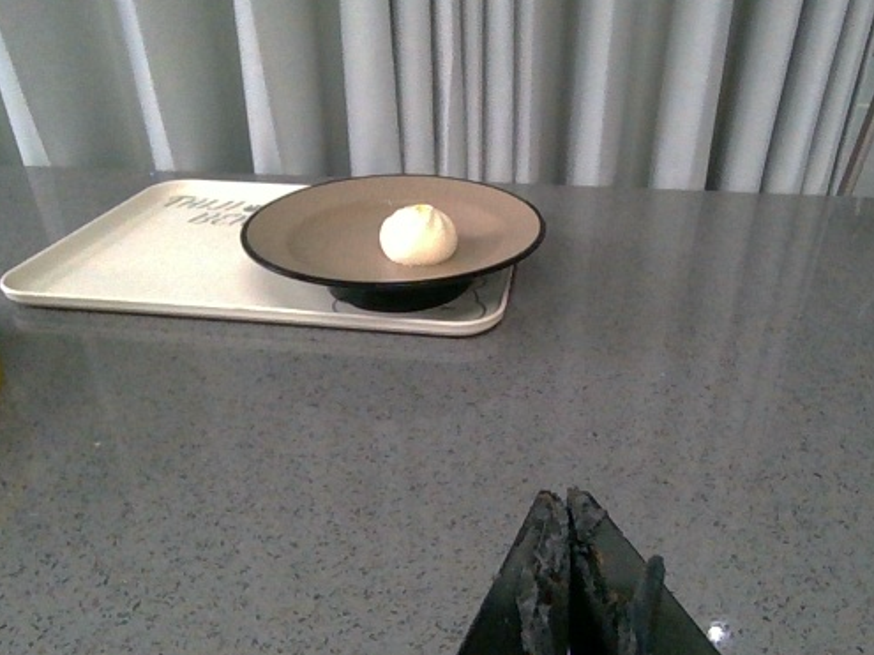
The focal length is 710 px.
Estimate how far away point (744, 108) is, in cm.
74.3
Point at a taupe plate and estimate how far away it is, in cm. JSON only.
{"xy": [315, 235], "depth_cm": 56.1}
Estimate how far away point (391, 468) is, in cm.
35.9
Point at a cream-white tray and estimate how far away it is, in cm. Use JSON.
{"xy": [165, 253], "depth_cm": 58.6}
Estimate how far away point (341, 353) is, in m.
0.454
